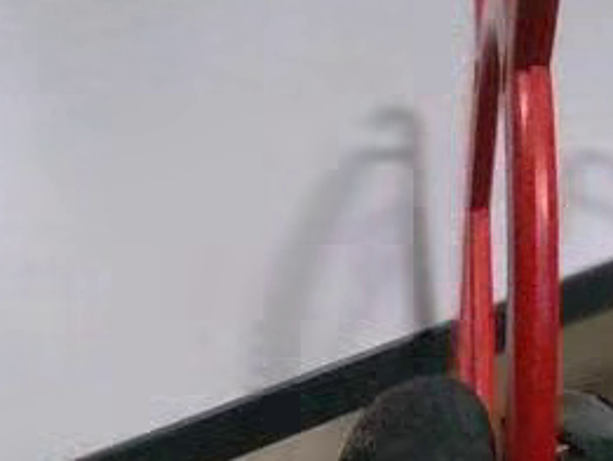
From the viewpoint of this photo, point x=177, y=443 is 19.7 centimeters away.
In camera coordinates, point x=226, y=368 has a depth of 20.6 centimeters.
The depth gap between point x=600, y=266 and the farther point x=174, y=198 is 3.6 centimeters.
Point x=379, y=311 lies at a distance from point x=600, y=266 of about 5.6 centimeters.
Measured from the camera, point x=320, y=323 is 21.6 centimeters away.
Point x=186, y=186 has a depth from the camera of 26.6 centimeters.
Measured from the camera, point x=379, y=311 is 21.8 centimeters away.
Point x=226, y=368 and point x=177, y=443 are 2.0 centimeters apart.
